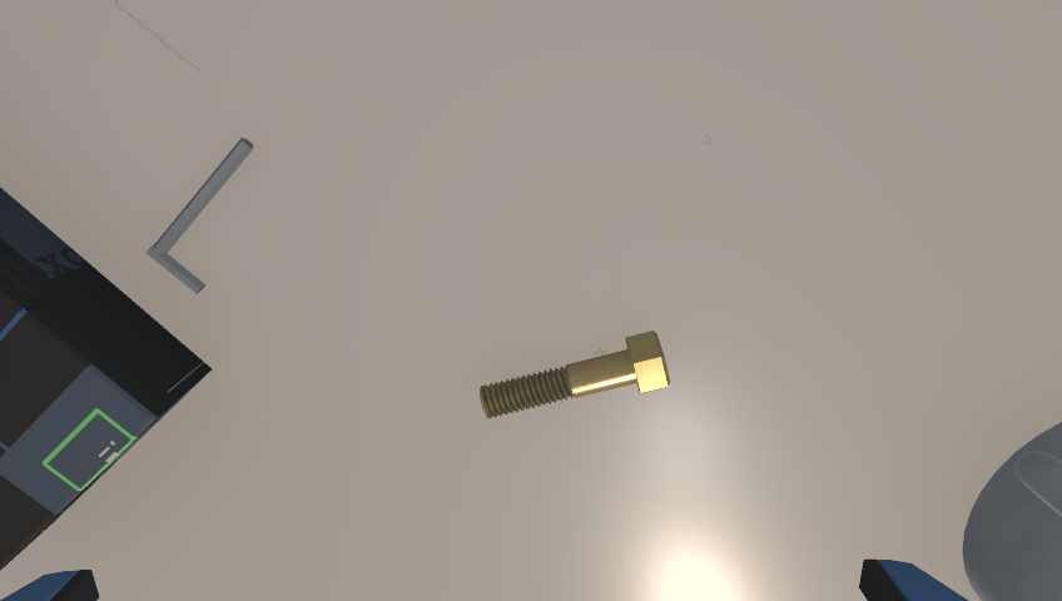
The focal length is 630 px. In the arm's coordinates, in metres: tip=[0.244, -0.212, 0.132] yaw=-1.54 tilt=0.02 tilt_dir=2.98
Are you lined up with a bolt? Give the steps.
Bolt: pixel (582, 378)
Spot straight below the gripper: (508, 322)
Offset right in the picture ≈ 0.021 m
Offset up in the picture ≈ -0.012 m
Picture right, in the arm's axes = (cos(yaw), sin(yaw)) = (cos(-1.54), sin(-1.54)) = (0.031, -1.000)
Picture up, in the arm's axes = (-sin(yaw), cos(yaw)) = (1.000, 0.031)
Move = offset right × picture right + offset up × picture up = 0.021 × (0.031, -1.000) + (-0.012) × (1.000, 0.031) = (-0.011, -0.021) m
New position = tip + move = (0.244, -0.212) + (-0.011, -0.021) = (0.233, -0.233) m
Distance to move = √((-0.011)² + (-0.021)²) = 0.024 m
Lined up (within 0.02 m)? 0.024 ≥ 0.02, so no
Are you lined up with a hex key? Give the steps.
Hex key: pixel (193, 212)
Spot straight below the gripper: (508, 322)
Offset right in the picture ≈ -0.083 m
Offset up in the picture ≈ 0.035 m
Picture right, in the arm's axes = (cos(yaw), sin(yaw)) = (cos(-1.54), sin(-1.54)) = (0.031, -1.000)
Picture up, in the arm's axes = (-sin(yaw), cos(yaw)) = (1.000, 0.031)
Move = offset right × picture right + offset up × picture up = -0.083 × (0.031, -1.000) + 0.035 × (1.000, 0.031) = (0.032, 0.084) m
New position = tip + move = (0.244, -0.212) + (0.032, 0.084) = (0.276, -0.128) m
Distance to move = √(0.032² + 0.084²) = 0.090 m
Lined up (within 0.02 m)? 0.090 ≥ 0.02, so no
